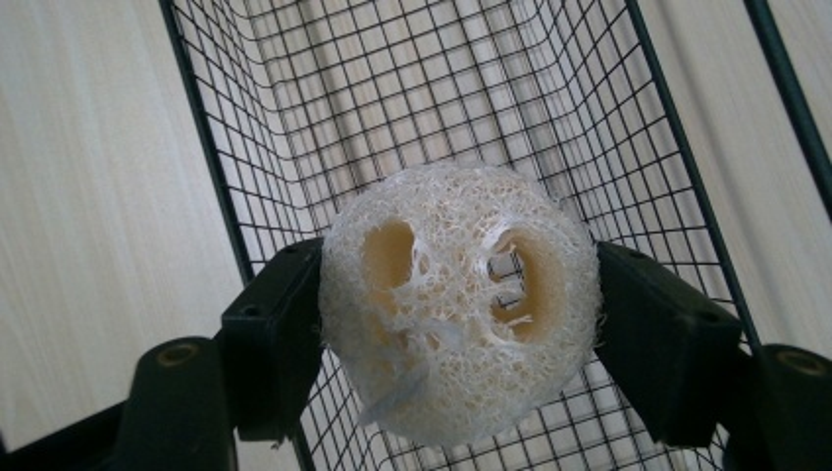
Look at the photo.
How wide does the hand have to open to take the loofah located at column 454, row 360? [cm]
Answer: 5.7cm
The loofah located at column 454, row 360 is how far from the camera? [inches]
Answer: 3.1in
